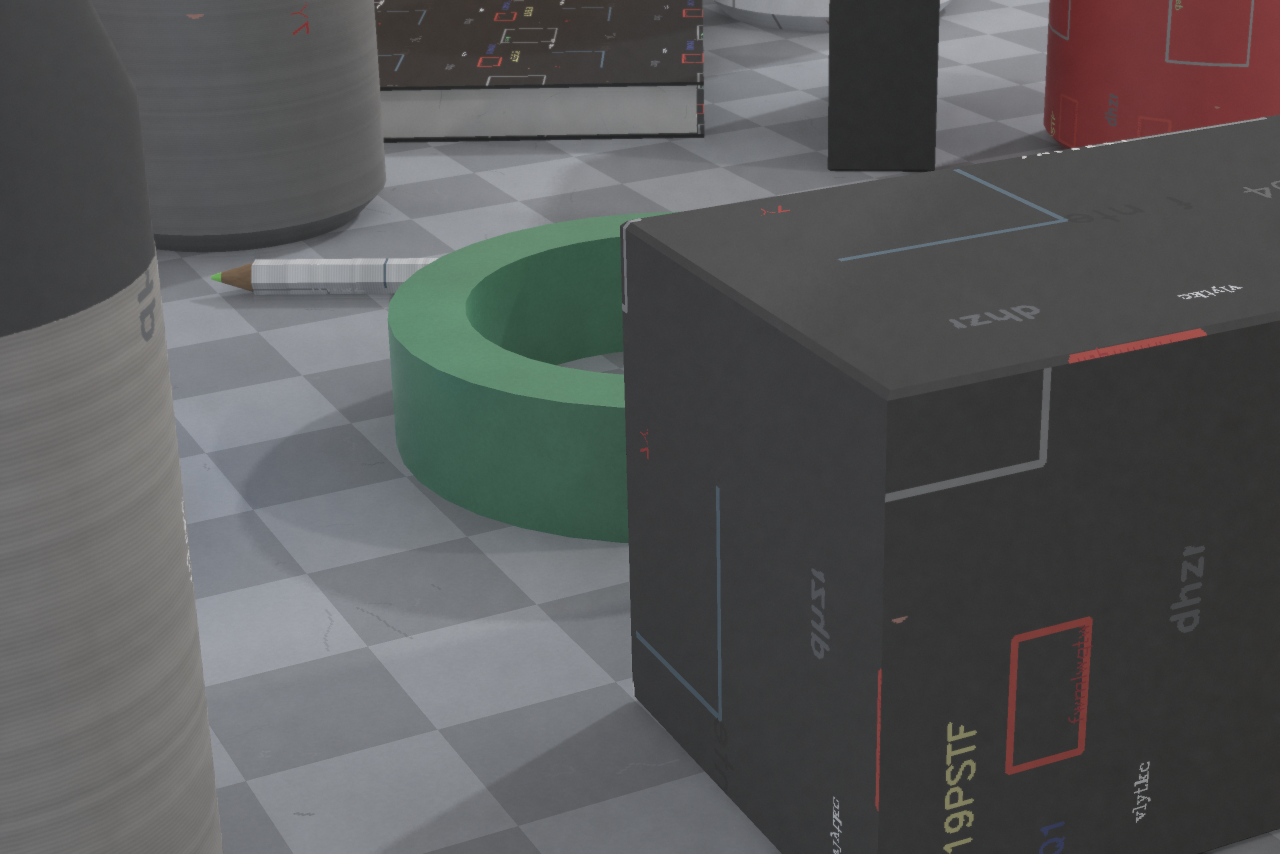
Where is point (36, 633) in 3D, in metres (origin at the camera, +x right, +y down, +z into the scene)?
(-0.056, 0.019, 0.210)

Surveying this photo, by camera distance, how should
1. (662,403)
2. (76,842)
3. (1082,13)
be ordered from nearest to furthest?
(76,842)
(662,403)
(1082,13)

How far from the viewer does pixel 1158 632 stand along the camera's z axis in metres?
0.266

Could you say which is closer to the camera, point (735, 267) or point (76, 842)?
point (76, 842)

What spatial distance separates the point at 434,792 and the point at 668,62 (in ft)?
1.120

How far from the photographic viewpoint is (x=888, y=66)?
1.802ft

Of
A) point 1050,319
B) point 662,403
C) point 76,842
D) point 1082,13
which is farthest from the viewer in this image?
point 1082,13

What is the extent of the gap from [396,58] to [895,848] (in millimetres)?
400

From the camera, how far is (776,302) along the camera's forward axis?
0.264m

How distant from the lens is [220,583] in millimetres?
359

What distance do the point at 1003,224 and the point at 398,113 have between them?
32.9cm

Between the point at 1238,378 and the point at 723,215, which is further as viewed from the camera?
the point at 723,215

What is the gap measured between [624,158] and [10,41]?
1.264 feet

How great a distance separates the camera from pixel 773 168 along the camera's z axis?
1.855 ft

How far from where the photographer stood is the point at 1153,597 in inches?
10.37

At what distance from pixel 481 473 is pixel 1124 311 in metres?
0.146

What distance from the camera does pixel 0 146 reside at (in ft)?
0.639

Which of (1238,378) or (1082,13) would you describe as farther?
(1082,13)

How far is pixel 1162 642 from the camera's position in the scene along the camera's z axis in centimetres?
26.7

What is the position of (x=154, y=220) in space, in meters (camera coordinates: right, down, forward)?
(-0.109, -0.046, 0.507)

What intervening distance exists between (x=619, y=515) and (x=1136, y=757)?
0.386ft

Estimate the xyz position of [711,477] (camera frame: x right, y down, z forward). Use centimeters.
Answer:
(0.9, 0.6, 28.3)

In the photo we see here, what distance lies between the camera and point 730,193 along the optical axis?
1.794 feet
